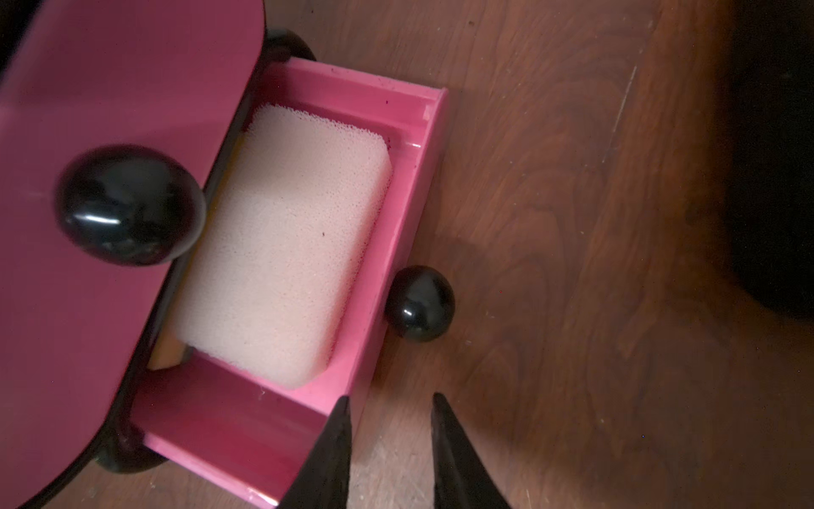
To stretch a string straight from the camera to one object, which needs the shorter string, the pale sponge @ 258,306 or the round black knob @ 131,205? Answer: the round black knob
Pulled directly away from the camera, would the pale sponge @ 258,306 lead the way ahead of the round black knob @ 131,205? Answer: yes
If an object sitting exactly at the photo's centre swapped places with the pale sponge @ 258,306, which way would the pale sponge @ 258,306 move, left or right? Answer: right
